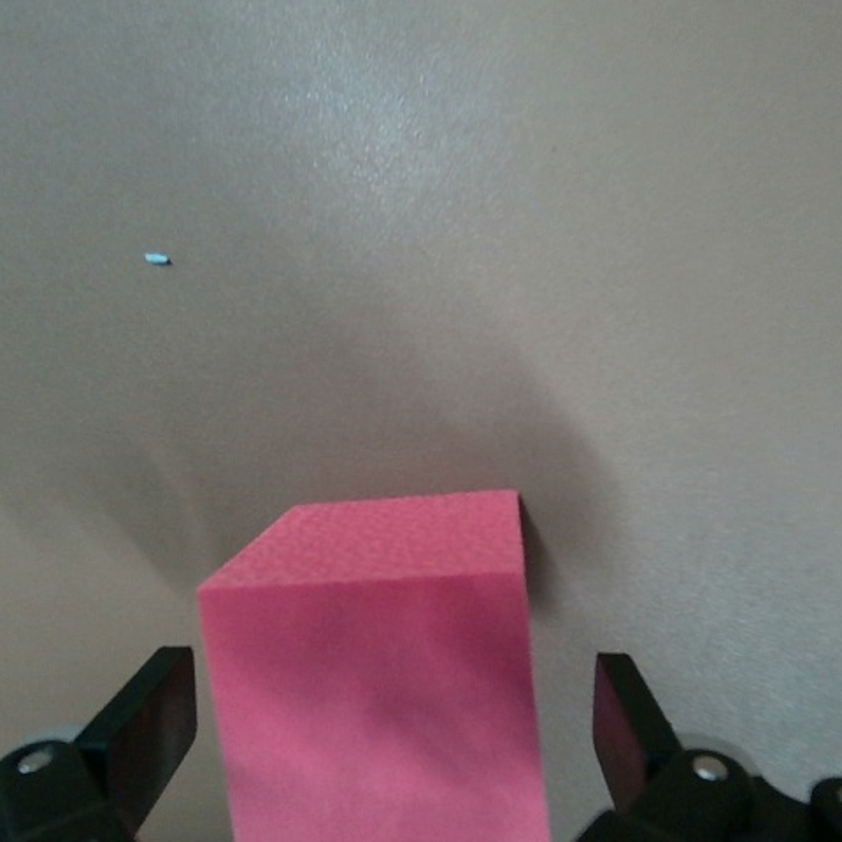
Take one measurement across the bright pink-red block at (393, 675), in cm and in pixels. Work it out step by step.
Real size: about 5.6 cm
Opposite edges: (212, 692), (529, 664)
Size in the image = sqrt((529 - 212)^2 + (692 - 664)^2) = 318 px
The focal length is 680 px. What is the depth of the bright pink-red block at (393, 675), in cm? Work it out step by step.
Distance = focal length * real size / size in the image = 680 * 5.6 / 318 = 12.0 cm
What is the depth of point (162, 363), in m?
0.179
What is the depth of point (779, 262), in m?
0.163
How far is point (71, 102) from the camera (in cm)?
17.2
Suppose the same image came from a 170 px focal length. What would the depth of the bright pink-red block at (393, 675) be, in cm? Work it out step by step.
Distance = focal length * real size / size in the image = 170 * 5.6 / 318 = 3.0 cm
